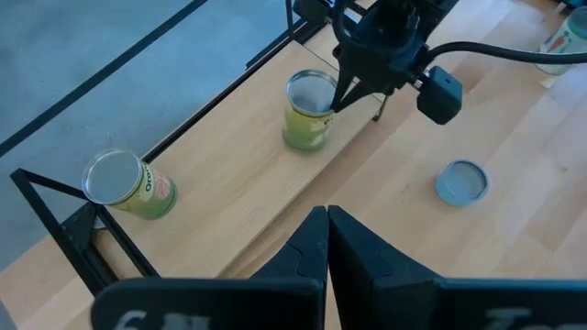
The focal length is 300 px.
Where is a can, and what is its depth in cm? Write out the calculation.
Pixel: (123, 183)
Edges: (122, 209), (139, 158)
Size in the image = sqrt((139 - 122)**2 + (209 - 158)**2) = 54 px
Actual size ~ 6.4 cm
Distance from the camera = focal length * actual size / size in the image = 300 * 6.4 / 54 = 35.6 cm
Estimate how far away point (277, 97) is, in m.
0.48
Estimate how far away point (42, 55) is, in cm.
172.9
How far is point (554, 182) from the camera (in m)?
0.46
